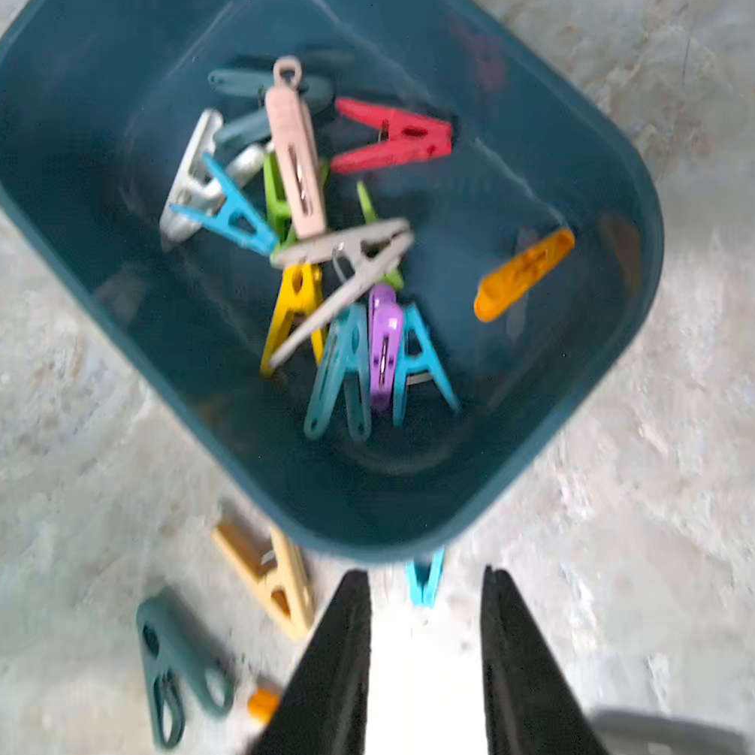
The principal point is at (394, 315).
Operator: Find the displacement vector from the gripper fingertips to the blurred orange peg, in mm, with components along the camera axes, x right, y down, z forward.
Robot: (48, -64, 116)
